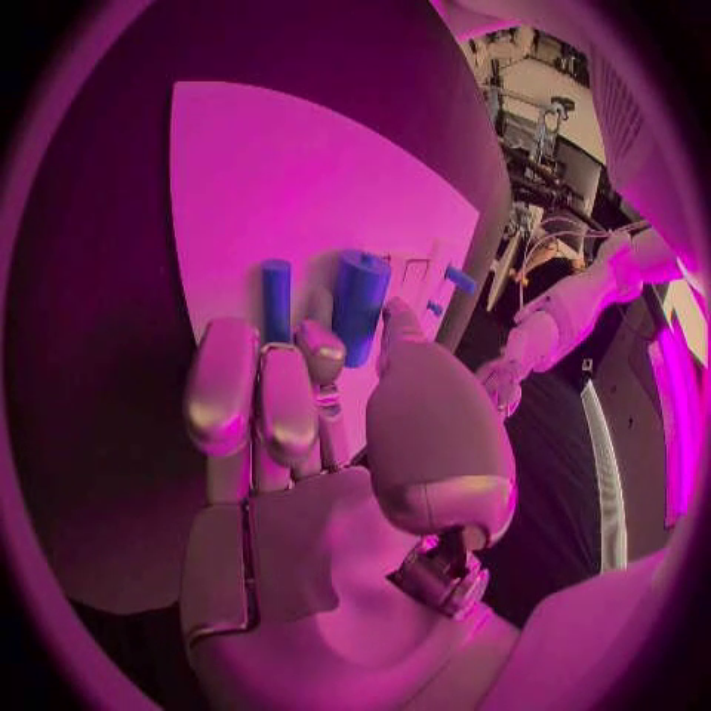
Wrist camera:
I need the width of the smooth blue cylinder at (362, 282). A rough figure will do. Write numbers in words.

three centimetres

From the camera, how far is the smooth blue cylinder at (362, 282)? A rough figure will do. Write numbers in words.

eleven centimetres

